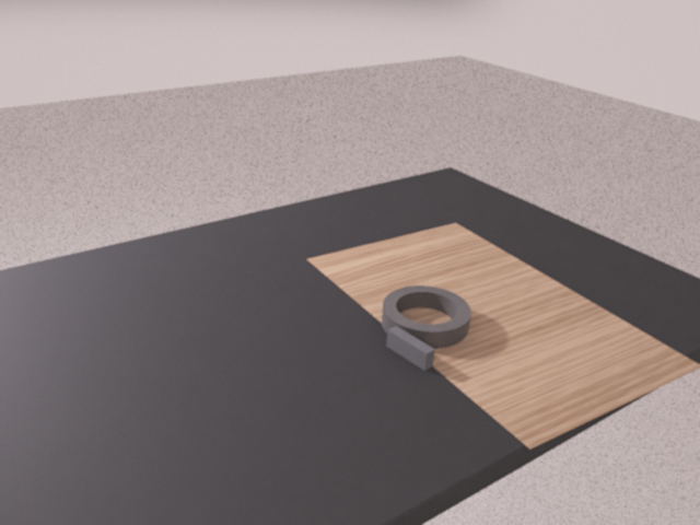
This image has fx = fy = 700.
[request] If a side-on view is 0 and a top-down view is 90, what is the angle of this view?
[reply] 28 degrees
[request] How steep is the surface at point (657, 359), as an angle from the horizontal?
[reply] 0 degrees
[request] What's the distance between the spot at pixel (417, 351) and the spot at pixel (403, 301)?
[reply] 4.5 inches
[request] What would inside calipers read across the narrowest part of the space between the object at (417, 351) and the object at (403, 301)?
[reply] 0.2 inches
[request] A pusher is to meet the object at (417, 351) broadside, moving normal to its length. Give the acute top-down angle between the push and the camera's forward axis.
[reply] 48 degrees
